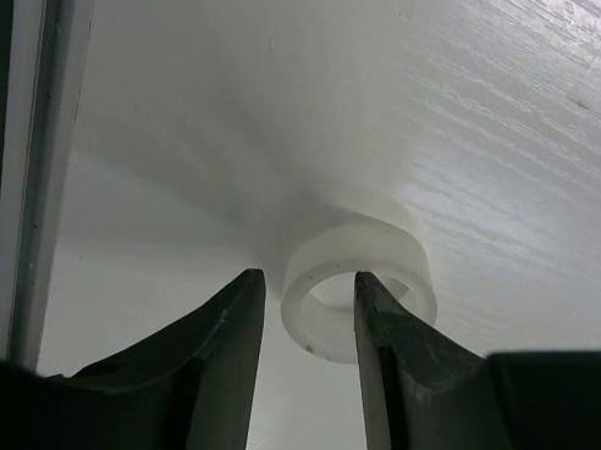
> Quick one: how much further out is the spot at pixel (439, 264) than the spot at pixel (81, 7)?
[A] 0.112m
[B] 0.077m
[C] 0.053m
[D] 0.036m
[D]
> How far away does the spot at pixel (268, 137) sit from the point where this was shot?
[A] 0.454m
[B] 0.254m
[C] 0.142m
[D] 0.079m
[C]
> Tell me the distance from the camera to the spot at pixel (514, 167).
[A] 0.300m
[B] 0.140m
[B]
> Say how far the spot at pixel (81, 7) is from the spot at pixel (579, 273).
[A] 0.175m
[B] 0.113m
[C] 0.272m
[A]
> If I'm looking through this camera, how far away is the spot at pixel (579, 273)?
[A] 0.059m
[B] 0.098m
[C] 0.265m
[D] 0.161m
[D]
